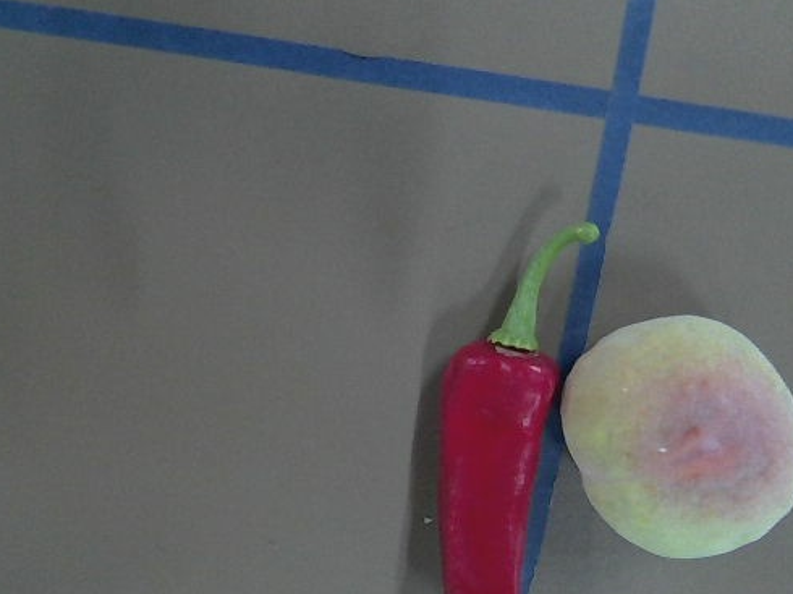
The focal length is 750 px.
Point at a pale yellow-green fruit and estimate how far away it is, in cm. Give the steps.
Location: (683, 424)
Edges: (642, 322), (731, 549)
Span in the image = sqrt((731 - 642)**2 + (549 - 322)**2) = 244 px
Physical span ~ 7.8 cm
Distance from the camera = focal length * physical span / span in the image = 750 * 7.8 / 244 = 24.0 cm
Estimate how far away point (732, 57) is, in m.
0.27
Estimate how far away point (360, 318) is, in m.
0.29
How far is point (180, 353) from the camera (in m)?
0.29
